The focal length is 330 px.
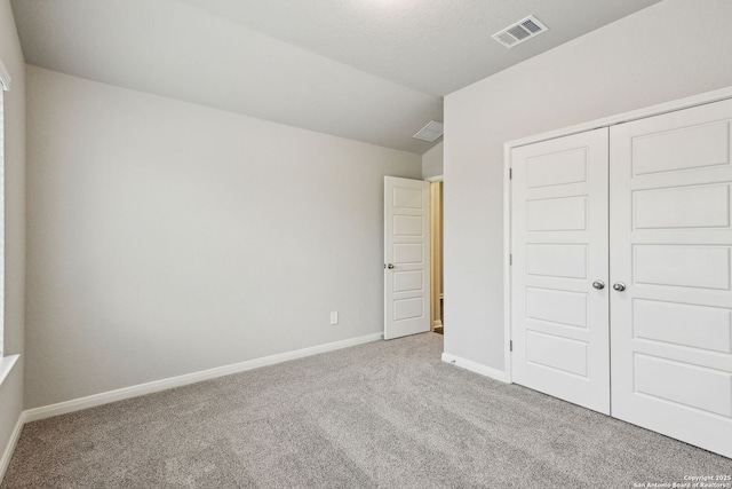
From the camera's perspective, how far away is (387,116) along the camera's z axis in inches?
147

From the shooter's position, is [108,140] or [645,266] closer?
[645,266]

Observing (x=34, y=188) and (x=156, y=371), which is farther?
(x=156, y=371)

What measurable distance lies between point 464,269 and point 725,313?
5.83 ft

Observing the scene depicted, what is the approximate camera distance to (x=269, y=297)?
138 inches

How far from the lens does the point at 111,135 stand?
105 inches

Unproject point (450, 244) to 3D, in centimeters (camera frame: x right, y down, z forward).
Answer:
(87, 0, 345)

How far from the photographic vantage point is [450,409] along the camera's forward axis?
2496 mm

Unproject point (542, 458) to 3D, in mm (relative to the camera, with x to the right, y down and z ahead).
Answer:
(1011, 1224, 1915)

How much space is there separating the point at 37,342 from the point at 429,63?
3722mm

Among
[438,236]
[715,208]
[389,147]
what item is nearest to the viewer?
[715,208]

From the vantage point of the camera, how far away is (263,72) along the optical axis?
112 inches

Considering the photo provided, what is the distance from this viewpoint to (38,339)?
2412 millimetres

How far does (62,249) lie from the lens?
2484 mm

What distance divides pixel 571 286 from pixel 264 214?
9.33 ft

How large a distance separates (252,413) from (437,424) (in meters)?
1.34

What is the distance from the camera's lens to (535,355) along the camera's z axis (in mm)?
2787

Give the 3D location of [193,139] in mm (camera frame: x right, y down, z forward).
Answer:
(-1560, -954, 3033)

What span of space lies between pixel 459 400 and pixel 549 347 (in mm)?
848

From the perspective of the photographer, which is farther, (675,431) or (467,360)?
(467,360)

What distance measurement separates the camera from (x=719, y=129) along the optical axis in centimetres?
193

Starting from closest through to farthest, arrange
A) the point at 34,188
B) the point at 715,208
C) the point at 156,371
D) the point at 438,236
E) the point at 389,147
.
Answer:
1. the point at 715,208
2. the point at 34,188
3. the point at 156,371
4. the point at 389,147
5. the point at 438,236

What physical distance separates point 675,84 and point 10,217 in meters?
4.14
